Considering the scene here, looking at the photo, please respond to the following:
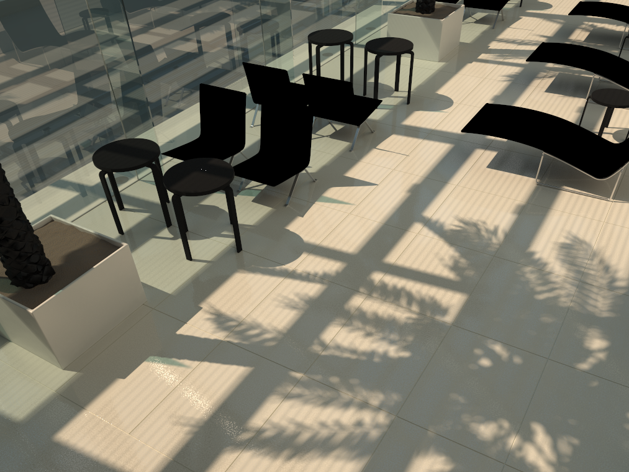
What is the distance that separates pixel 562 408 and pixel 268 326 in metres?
2.46

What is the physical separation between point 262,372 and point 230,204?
5.85 feet

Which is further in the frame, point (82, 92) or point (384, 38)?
point (384, 38)

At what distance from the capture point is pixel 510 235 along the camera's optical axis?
5736mm

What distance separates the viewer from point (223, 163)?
5566 millimetres

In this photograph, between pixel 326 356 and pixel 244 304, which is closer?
pixel 326 356

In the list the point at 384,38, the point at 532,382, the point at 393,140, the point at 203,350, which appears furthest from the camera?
the point at 384,38

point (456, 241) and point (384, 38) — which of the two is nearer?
point (456, 241)

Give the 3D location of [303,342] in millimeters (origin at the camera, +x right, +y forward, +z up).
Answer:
(-96, 4547, -902)

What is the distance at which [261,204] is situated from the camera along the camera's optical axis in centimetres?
642

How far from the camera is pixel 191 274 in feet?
17.6

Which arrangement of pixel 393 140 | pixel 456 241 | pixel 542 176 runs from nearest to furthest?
pixel 456 241 → pixel 542 176 → pixel 393 140

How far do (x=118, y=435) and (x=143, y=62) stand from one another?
4461 mm

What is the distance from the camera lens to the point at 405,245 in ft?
18.6

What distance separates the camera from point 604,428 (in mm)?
3723

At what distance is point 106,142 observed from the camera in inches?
253

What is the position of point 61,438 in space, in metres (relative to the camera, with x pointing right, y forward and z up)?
(-1.88, 3.81, -1.48)

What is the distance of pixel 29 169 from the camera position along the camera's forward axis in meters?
5.68

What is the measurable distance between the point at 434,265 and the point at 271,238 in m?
1.73

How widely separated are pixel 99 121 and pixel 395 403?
14.9 feet

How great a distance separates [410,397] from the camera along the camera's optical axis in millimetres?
4013

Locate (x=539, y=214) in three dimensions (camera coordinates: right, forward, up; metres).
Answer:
(2.45, 6.03, 0.22)

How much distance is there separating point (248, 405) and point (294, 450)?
55cm
